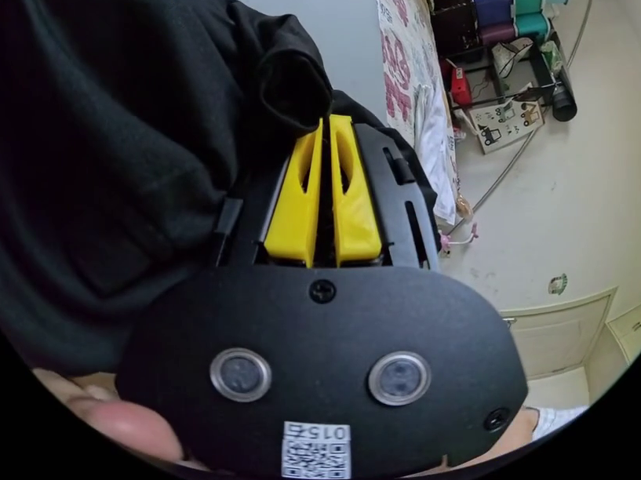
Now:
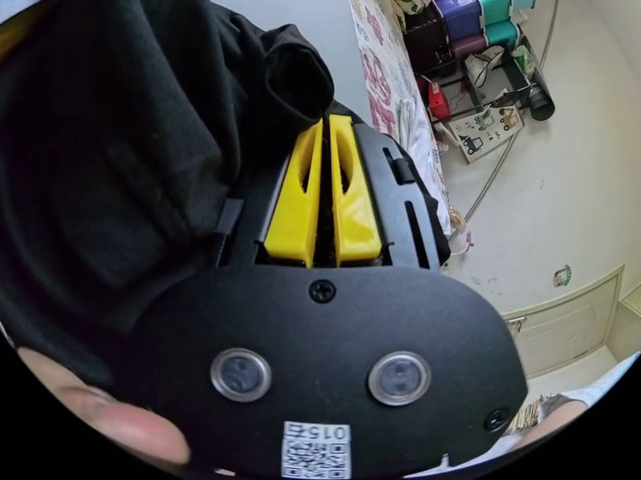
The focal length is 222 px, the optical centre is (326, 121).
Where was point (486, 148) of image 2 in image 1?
[503, 141]
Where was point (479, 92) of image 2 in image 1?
[503, 82]
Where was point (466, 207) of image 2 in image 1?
[475, 198]
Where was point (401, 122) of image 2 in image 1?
[417, 108]
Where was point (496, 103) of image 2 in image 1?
[518, 97]
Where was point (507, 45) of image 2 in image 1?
[536, 38]
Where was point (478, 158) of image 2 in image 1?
[494, 150]
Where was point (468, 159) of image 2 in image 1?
[484, 150]
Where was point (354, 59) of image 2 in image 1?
[374, 41]
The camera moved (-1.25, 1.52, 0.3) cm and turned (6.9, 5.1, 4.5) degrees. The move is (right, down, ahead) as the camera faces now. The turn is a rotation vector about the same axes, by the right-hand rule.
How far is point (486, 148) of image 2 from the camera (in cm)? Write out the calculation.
In image 1: (503, 141)
Lens distortion: too large to triangulate
Depth by eye ≈ 196.6 cm
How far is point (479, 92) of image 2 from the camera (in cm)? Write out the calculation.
In image 1: (503, 82)
Lens distortion: too large to triangulate
Depth by eye ≈ 200.5 cm
